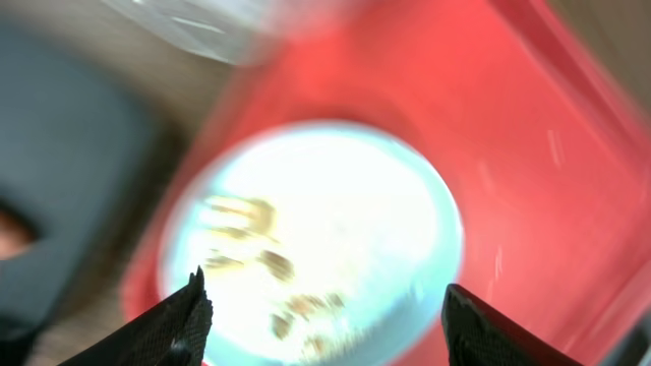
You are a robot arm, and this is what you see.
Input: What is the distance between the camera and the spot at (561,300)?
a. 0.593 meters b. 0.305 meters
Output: b. 0.305 meters
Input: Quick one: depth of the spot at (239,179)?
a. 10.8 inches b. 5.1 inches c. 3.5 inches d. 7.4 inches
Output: d. 7.4 inches
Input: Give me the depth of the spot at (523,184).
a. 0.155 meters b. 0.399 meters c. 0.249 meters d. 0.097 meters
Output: c. 0.249 meters
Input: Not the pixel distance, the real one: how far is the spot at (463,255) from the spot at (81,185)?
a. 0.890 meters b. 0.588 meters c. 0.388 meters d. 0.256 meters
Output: d. 0.256 meters
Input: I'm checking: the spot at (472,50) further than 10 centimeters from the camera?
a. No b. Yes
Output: b. Yes
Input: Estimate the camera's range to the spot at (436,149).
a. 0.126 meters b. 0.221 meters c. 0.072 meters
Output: b. 0.221 meters
